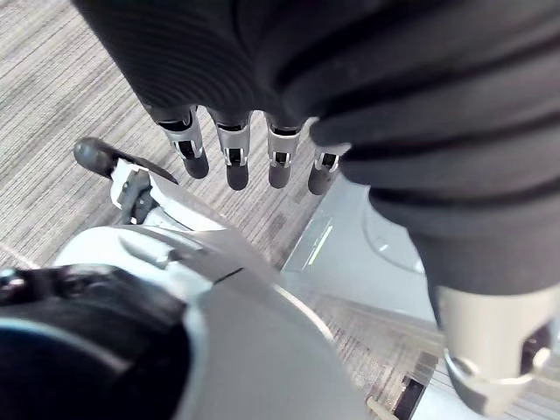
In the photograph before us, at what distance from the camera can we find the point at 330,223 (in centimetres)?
56.9

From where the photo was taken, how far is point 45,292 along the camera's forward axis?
9.5 centimetres

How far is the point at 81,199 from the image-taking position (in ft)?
1.71

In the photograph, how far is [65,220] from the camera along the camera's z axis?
51.0 centimetres

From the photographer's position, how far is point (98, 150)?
406 mm

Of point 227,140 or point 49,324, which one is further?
point 227,140

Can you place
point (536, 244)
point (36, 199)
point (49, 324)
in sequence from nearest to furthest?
point (536, 244)
point (49, 324)
point (36, 199)

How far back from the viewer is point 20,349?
2.79 inches

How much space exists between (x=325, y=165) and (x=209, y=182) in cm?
50.1

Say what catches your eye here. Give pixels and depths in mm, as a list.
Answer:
- floor [52,104]: 511 mm

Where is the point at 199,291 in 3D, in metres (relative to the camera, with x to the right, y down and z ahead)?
(-0.038, 0.031, 0.113)

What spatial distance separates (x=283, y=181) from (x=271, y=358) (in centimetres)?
11.9

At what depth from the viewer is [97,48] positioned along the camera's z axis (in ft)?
1.77

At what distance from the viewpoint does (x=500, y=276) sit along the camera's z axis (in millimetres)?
63

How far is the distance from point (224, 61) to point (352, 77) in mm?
36

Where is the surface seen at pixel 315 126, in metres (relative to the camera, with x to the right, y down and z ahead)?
(0.008, -0.026, 0.073)

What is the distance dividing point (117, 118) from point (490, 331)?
670 millimetres
